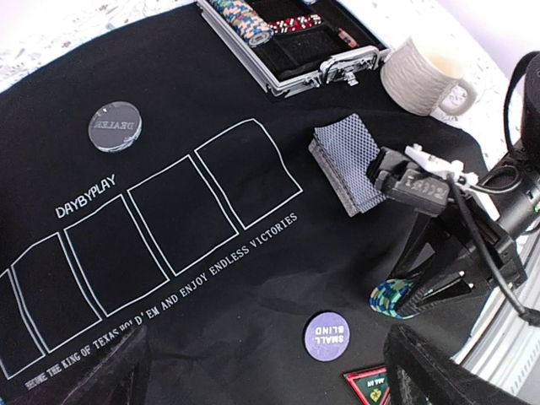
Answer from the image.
Operator: What lateral offset do the fingertips have to make up to be aligned with the cream mug at pixel x=420, y=73? Use a full sentence.
Robot: Seen from the wrist camera, the cream mug at pixel x=420, y=73 is offset from the fingertips by 186 mm right.
Operator: What lateral offset do the fingertips have to make up to be aligned with the poker chip at pixel x=115, y=126? Use a full sentence.
Robot: Seen from the wrist camera, the poker chip at pixel x=115, y=126 is offset from the fingertips by 161 mm left.
Operator: Estimate how much forward motion is left before the fingertips draw even with the cream mug at pixel x=420, y=73. Use a full sentence.
Robot: Looking down the gripper's axis, the fingertips are behind the cream mug at pixel x=420, y=73 by 272 mm.
Operator: Quick check: fingertips to the poker chip at pixel x=115, y=126, along the approach axis, how far? Use a full sentence.
Robot: For the fingertips to be even with the poker chip at pixel x=115, y=126, the arm must advance 211 mm.
Operator: Tell me the up/down offset of the cream mug at pixel x=420, y=73 relative to the end effector's line of sight in the wrist image. Use a full sentence.
Robot: Seen from the wrist camera, the cream mug at pixel x=420, y=73 sits off the gripper axis vertically, at 98 mm up.
